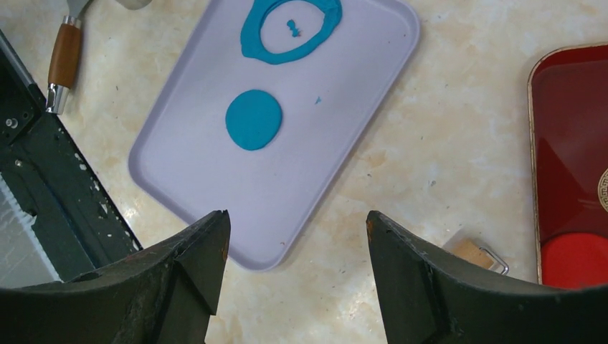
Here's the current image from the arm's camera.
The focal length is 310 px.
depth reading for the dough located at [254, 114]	331 mm
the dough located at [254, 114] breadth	63 mm
